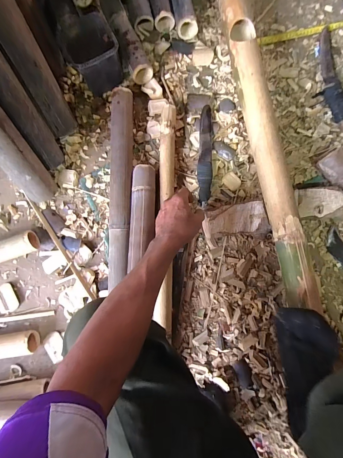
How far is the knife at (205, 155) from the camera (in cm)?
65.2
